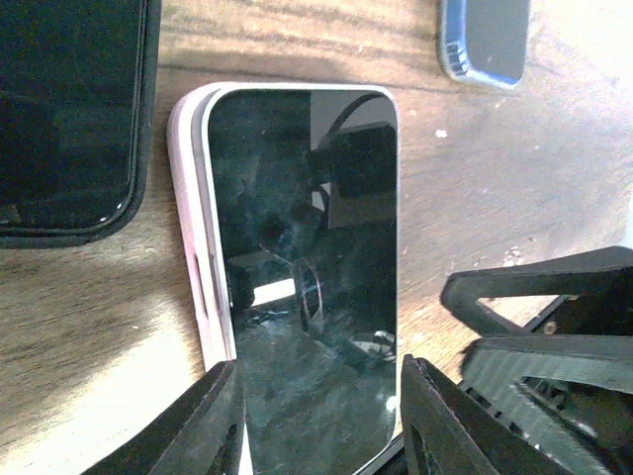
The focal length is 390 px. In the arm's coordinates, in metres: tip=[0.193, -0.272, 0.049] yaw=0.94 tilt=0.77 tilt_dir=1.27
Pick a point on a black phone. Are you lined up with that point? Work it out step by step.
Black phone: at (77, 64)
Spot straight below the gripper: (264, 347)
Error right in the picture ≈ -0.038 m
Error up in the picture ≈ 0.074 m
Picture right, in the arm's axes = (cos(yaw), sin(yaw)) = (cos(0.94), sin(0.94)) = (0.590, 0.808)
Picture up, in the arm's axes = (-sin(yaw), cos(yaw)) = (-0.808, 0.590)
Move = error right * picture right + error up * picture up = -0.038 * (0.590, 0.808) + 0.074 * (-0.808, 0.590) = (-0.082, 0.013) m
Goal = tip + move = (0.193, -0.272) + (-0.082, 0.013) = (0.111, -0.259) m
Length of the move = sqrt((-0.082)^2 + 0.013^2) = 0.083 m
Lined up (within 0.02 m)? 0.083 >= 0.02, so no
